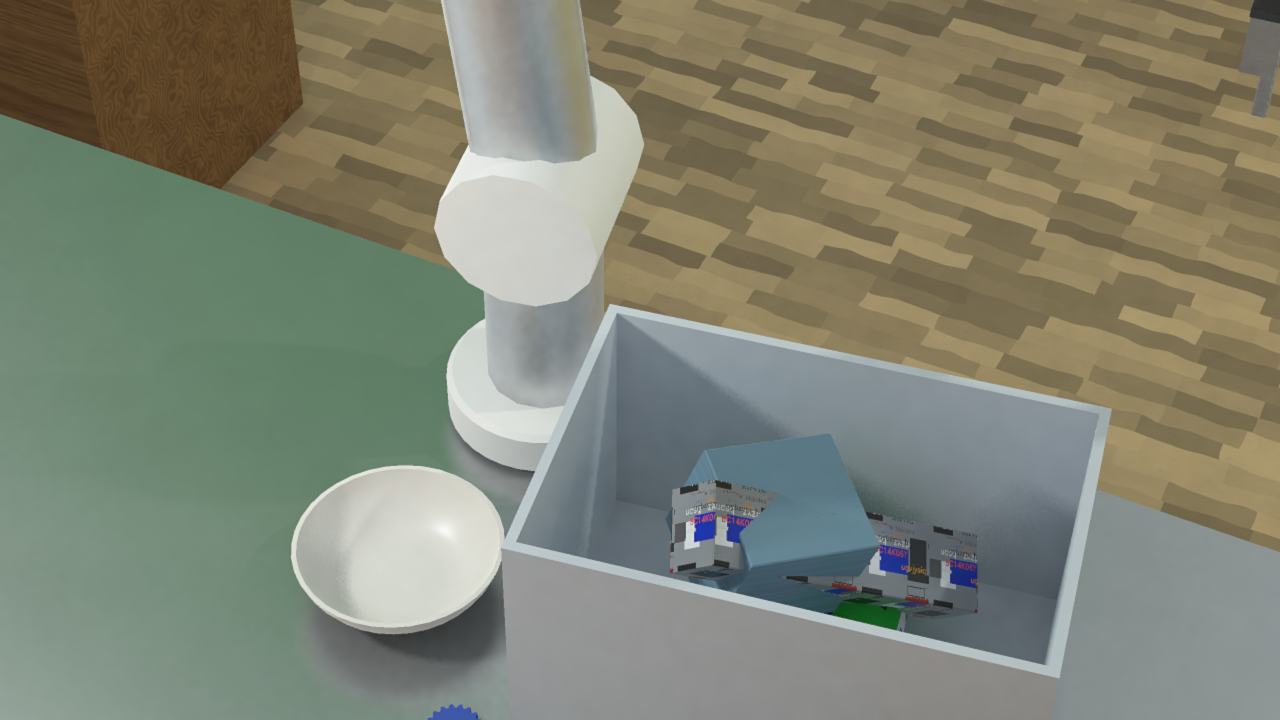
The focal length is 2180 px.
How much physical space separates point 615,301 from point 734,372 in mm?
1469

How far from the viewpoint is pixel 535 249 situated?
131.2 cm

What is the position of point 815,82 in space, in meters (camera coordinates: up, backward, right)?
(0.394, -3.101, 0.249)

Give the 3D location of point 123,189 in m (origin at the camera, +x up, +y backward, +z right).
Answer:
(0.128, -1.640, -0.388)

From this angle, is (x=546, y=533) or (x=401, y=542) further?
(x=401, y=542)

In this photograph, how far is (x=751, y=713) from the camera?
120.7cm

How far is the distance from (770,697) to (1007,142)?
75.96 inches

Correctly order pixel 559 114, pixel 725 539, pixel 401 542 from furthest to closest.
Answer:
pixel 401 542 → pixel 559 114 → pixel 725 539

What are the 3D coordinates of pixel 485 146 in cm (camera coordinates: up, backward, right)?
(12.6, -129.3, -9.1)

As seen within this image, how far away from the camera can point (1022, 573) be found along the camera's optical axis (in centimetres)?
135.6

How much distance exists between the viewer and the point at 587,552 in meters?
1.36

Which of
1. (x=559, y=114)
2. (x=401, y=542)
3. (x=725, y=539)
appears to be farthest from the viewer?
(x=401, y=542)

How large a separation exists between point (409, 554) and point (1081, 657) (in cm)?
42.2

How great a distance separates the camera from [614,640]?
1.20 meters

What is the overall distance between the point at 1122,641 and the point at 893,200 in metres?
1.62

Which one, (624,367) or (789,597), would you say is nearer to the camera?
(789,597)

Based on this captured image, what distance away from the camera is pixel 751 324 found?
2.74 meters

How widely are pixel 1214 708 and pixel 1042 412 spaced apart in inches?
8.54

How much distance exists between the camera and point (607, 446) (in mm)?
1356

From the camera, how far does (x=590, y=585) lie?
3.839 ft

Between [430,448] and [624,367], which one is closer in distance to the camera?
[624,367]

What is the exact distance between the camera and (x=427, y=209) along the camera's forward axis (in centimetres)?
289.6

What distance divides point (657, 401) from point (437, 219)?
175 millimetres
